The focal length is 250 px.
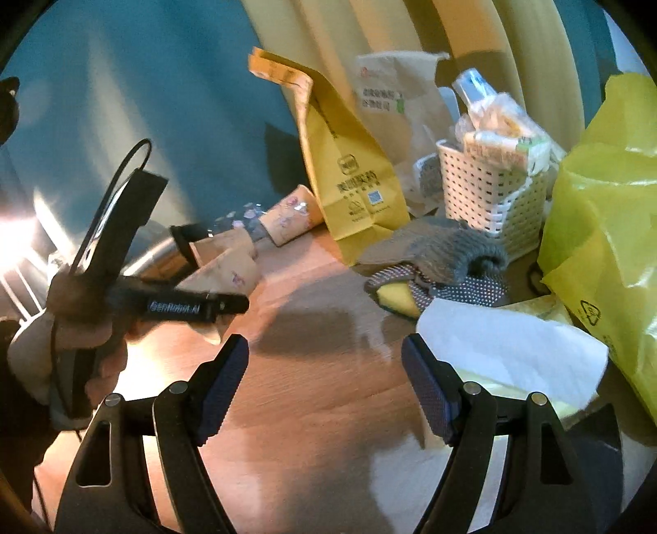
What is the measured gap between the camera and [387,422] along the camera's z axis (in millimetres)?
155

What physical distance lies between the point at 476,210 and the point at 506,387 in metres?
0.17

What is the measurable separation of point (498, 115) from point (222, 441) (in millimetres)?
361

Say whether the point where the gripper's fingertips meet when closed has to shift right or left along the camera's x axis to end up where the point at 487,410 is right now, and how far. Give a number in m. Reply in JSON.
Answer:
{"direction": "right", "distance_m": 0.050}

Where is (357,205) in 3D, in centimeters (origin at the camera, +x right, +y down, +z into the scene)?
(3.2, -6.8, 26.0)

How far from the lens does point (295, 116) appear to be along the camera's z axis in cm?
37.7

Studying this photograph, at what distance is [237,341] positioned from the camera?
104 mm

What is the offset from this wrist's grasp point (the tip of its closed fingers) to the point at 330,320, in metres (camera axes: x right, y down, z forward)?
(0.003, 0.013, 0.117)

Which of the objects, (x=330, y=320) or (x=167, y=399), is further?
(x=330, y=320)

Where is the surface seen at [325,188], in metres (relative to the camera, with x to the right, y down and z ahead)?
(-0.001, -0.082, 0.246)

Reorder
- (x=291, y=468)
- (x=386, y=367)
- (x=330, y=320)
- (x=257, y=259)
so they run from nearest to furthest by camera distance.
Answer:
1. (x=291, y=468)
2. (x=386, y=367)
3. (x=330, y=320)
4. (x=257, y=259)

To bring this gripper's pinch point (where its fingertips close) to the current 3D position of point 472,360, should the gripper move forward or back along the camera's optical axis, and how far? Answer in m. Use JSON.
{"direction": "back", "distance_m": 0.018}

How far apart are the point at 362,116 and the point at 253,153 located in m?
0.19

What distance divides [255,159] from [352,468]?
0.43 m

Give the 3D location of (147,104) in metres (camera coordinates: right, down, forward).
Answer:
(-0.297, -0.274, 0.273)

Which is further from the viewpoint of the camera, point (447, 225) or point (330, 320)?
point (330, 320)

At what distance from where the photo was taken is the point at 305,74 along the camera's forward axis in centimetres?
17.4

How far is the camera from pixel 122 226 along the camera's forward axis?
0.12 m

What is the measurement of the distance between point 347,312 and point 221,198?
0.988ft

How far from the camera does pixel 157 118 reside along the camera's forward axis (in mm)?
294

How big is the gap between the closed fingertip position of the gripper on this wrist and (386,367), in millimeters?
88

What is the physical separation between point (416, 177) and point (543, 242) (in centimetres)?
16.6

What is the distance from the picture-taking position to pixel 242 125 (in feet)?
1.16

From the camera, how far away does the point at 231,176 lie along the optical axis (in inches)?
15.27

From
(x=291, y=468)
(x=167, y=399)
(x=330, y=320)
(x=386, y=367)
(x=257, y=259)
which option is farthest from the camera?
(x=257, y=259)

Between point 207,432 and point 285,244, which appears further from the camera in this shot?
point 285,244

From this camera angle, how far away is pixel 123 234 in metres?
0.12
